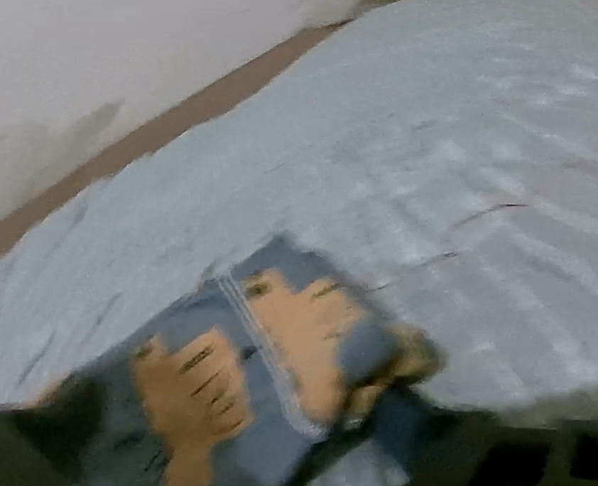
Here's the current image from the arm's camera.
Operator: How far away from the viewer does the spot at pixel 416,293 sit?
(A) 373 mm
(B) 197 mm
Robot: B
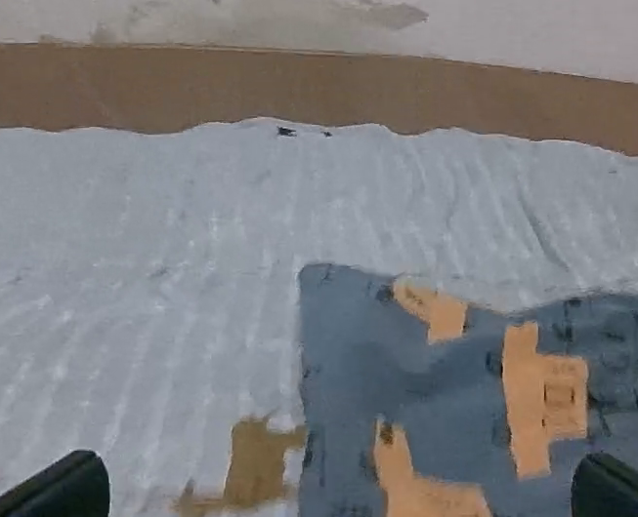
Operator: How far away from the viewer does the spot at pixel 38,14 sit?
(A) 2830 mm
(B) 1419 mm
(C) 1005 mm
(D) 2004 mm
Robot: B
